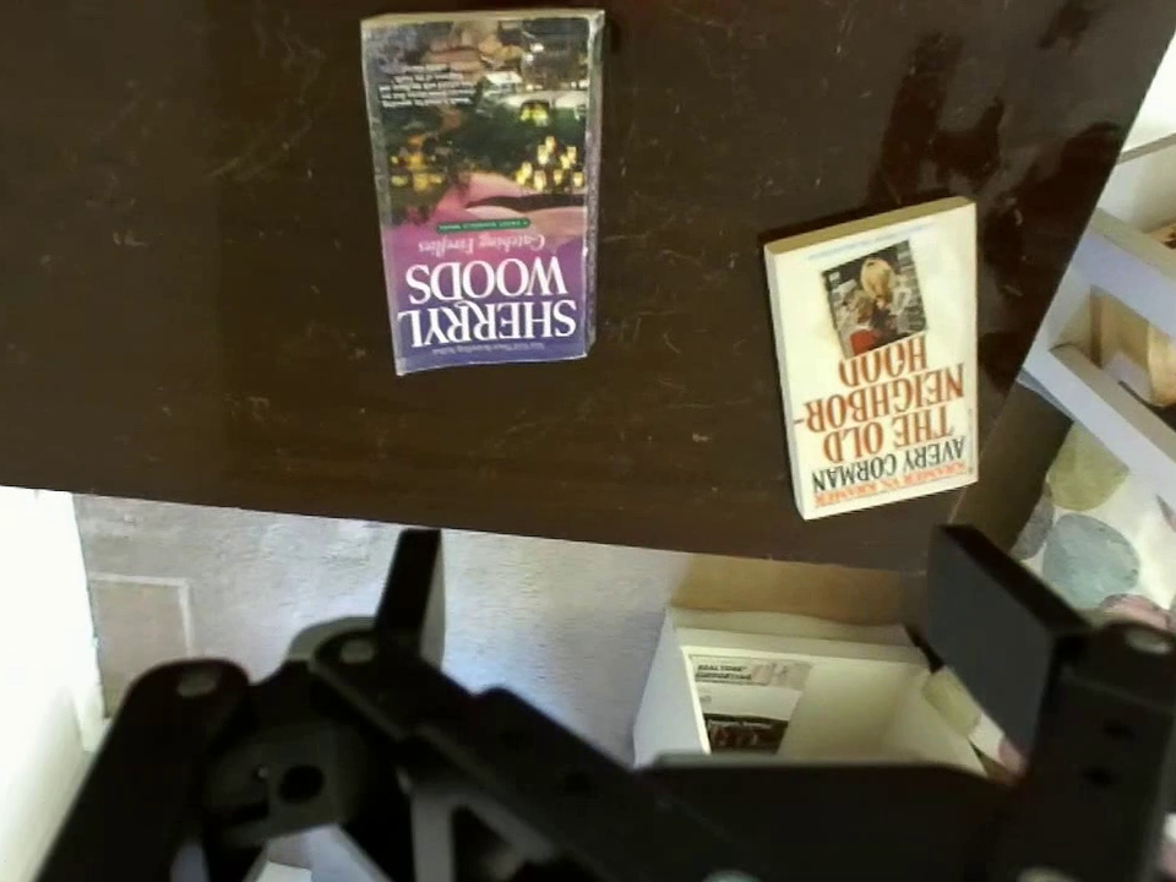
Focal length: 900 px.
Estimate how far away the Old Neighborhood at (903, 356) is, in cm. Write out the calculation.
True size ≈ 11.1 cm
Edge pixels: (779, 371), (978, 347)
Apparent size = √((978 - 779)² + (371 - 347)²) = 200 px
Depth = focal length × true size / apparent size = 900 × 11.1 / 200 = 50.0 cm
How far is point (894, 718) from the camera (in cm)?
163.2
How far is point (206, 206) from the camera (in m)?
0.478
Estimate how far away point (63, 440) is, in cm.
55.2
